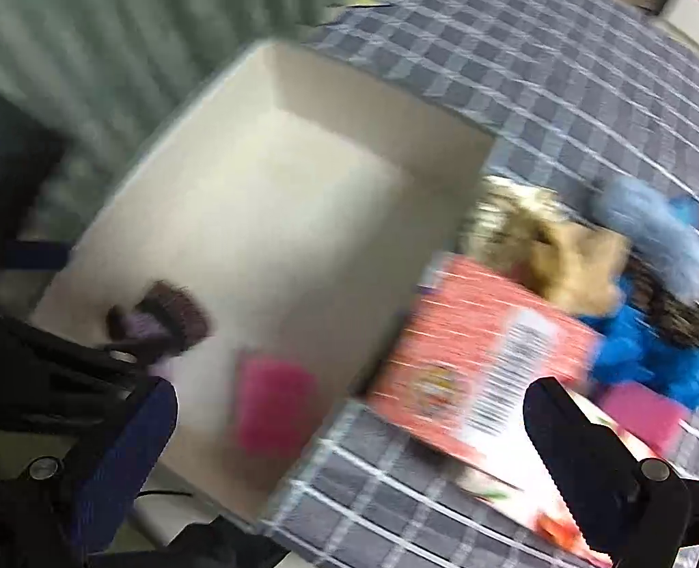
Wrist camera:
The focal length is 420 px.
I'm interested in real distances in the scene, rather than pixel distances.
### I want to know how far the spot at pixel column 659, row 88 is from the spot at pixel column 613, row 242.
302 mm

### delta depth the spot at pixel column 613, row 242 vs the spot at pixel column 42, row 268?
47 mm

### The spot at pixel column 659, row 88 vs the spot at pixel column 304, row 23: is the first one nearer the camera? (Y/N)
Y

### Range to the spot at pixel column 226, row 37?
861 mm

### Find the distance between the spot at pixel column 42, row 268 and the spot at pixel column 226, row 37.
884 mm

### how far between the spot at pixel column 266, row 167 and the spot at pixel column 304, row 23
974 mm

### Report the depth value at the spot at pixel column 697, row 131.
352 mm

